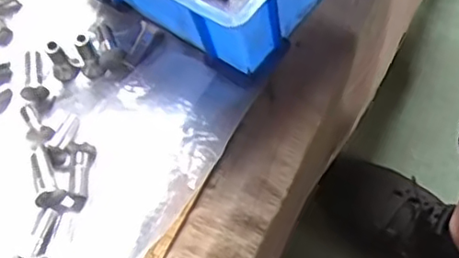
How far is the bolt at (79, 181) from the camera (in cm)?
39.4
